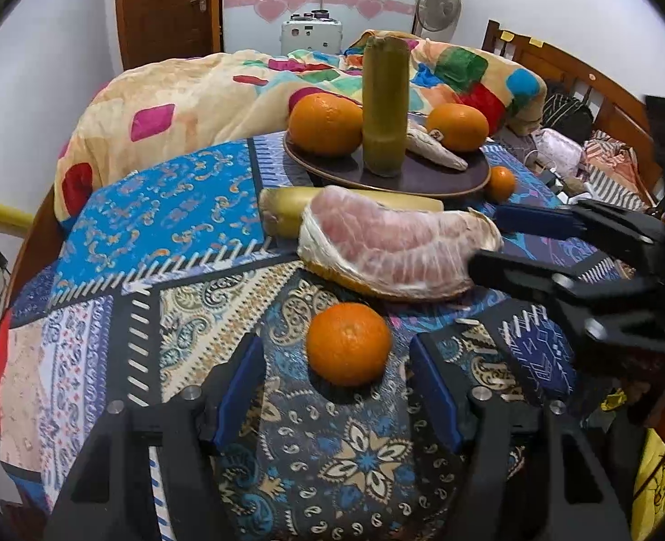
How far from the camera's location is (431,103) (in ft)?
1.672

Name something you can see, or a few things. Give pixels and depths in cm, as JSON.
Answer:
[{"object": "colourful blanket", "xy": [191, 96], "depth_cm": 41.7}, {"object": "small tangerine", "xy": [348, 343], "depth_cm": 10.5}, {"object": "patterned cloth", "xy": [155, 228], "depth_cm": 18.4}, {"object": "dark round plate", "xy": [427, 179], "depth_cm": 21.6}, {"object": "large peeled pomelo segment", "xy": [395, 250], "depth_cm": 13.6}]

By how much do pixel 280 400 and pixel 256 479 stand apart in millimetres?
39

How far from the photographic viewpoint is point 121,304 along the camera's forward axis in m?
0.140

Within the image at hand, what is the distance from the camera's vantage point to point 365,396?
117mm

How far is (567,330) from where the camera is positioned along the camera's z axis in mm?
73

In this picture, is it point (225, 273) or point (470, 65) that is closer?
point (225, 273)

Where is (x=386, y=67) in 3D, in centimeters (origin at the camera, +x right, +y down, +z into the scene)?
(3.6, -13.5, 14.7)

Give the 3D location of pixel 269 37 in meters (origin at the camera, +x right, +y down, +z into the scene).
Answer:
(-0.440, -1.581, 1.368)

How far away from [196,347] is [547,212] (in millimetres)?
214

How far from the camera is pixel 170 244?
17.3 cm

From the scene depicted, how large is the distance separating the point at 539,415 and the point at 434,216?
111mm

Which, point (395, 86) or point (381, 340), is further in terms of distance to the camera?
point (395, 86)

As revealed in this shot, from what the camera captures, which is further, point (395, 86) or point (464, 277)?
point (395, 86)

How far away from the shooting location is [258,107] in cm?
39.6

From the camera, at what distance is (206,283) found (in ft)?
0.505

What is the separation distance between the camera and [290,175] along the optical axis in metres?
0.224

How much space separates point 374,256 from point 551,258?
0.548ft
